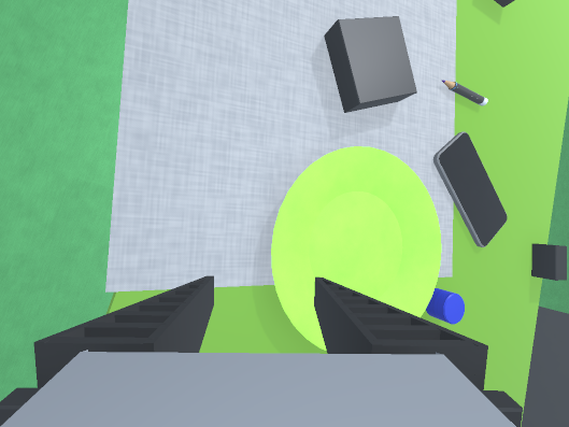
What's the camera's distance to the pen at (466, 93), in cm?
I'd say 38.5 cm.
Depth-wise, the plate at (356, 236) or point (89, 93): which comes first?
The plate at (356, 236) is in front.
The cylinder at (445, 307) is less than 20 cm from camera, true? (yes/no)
No.
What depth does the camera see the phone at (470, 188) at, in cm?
The phone at (470, 188) sits about 38.9 cm away.
